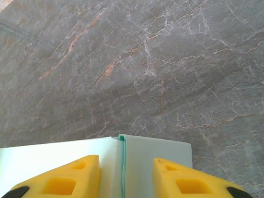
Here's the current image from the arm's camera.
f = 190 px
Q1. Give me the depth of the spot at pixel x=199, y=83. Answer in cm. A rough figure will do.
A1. 17 centimetres

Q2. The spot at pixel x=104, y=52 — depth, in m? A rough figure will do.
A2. 0.25 metres

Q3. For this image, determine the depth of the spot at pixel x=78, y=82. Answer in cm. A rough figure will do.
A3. 26 centimetres

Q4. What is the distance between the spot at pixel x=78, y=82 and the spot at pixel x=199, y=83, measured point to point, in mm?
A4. 166 millimetres

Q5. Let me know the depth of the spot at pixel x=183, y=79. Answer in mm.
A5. 177 millimetres

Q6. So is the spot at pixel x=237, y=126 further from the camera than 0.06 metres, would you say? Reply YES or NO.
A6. YES

